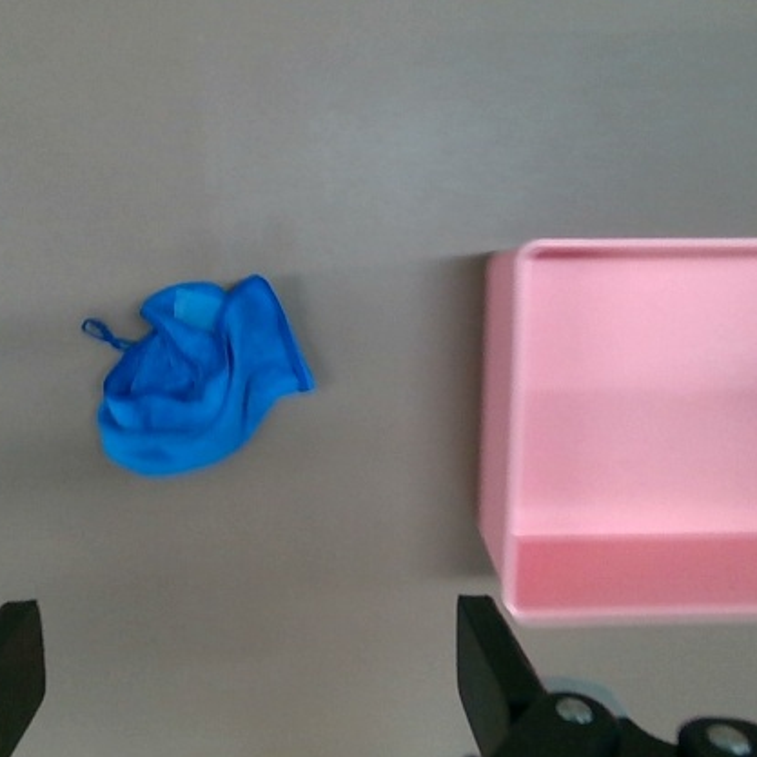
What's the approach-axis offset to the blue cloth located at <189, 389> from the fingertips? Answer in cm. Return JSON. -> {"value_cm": 33.8}
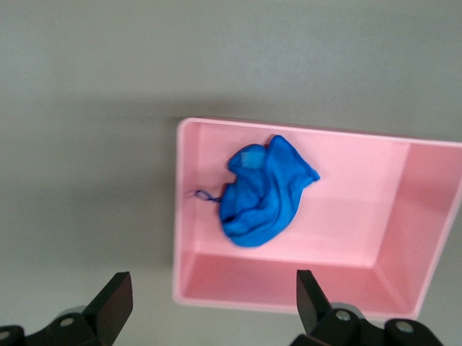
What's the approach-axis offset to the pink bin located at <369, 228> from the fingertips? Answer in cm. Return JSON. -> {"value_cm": 26.4}
